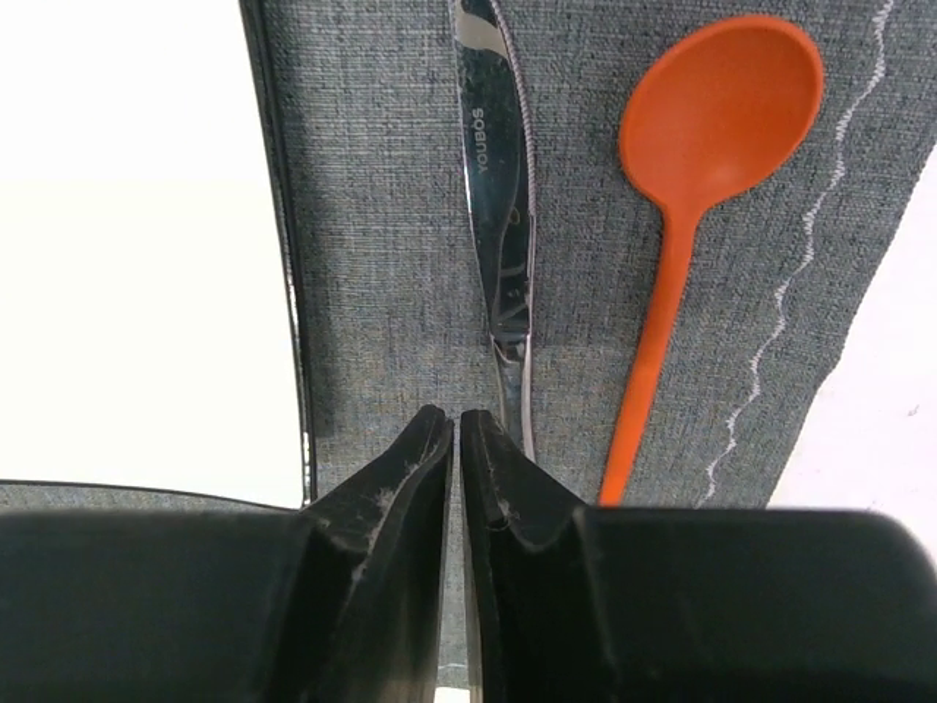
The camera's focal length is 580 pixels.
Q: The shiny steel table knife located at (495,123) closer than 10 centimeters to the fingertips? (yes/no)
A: yes
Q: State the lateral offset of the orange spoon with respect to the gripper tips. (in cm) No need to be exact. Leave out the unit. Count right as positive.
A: +6
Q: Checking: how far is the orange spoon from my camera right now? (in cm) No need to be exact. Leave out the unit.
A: 12
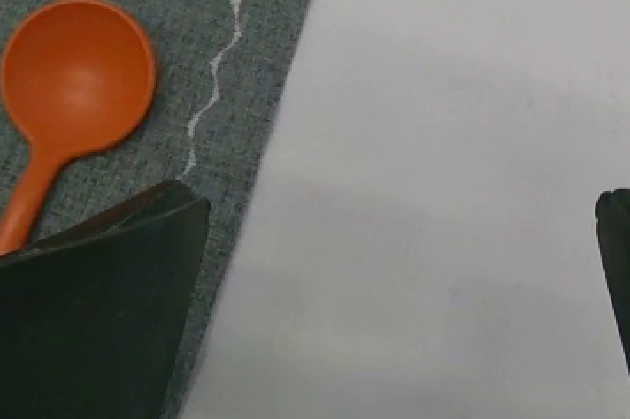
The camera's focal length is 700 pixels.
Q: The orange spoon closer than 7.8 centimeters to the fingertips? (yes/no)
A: no
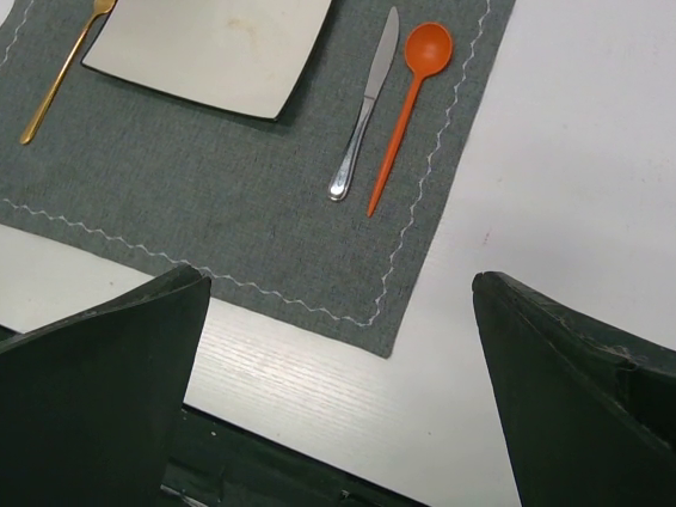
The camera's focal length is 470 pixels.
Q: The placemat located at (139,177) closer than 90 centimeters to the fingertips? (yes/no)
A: yes
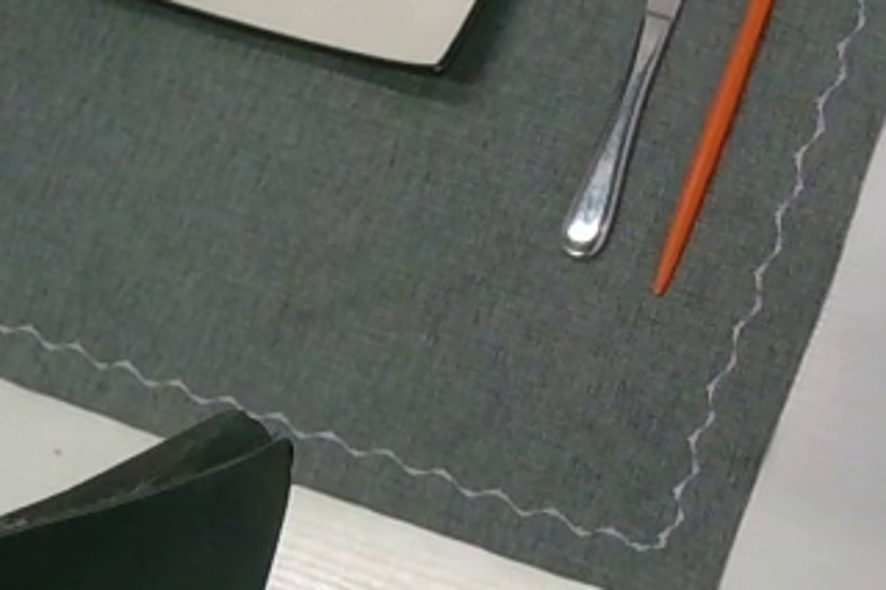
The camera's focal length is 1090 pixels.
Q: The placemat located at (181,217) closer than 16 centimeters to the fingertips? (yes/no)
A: no
